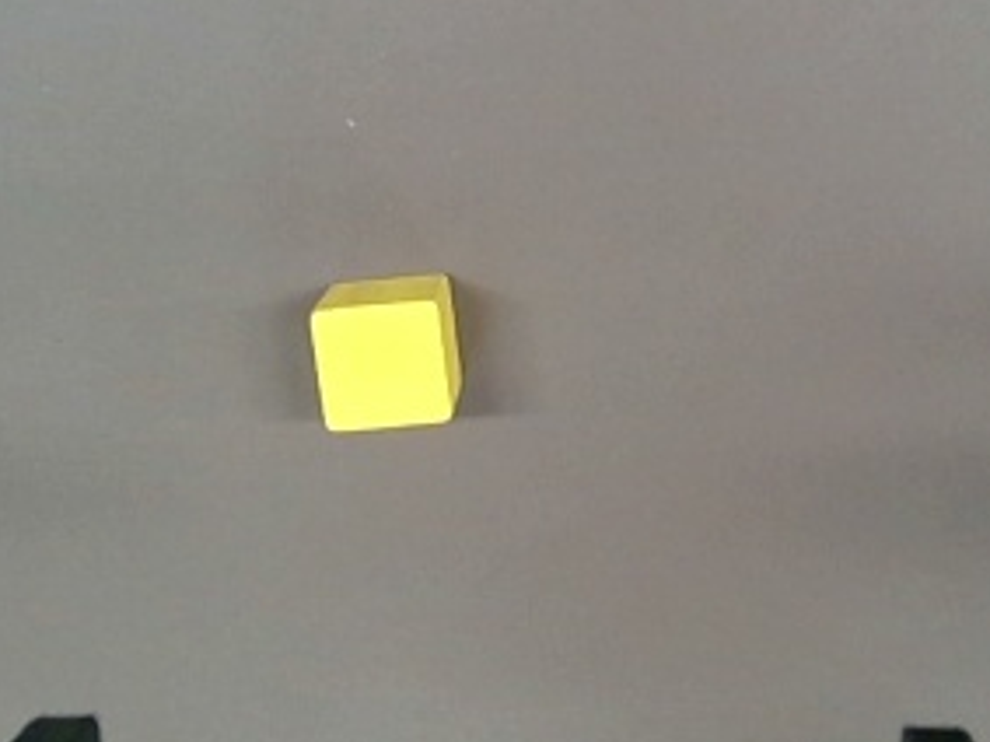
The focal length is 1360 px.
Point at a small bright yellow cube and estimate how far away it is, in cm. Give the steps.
Location: (390, 365)
Endpoints: (379, 282), (393, 425)
Apparent size = √((393 − 379)² + (425 − 282)²) = 144 px
Physical size ≈ 5.6 cm
Depth = focal length × physical size ÷ apparent size = 1360 × 5.6 ÷ 144 = 52.9 cm
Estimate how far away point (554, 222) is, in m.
0.560
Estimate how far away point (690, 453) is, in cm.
58.4
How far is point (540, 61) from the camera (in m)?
0.545
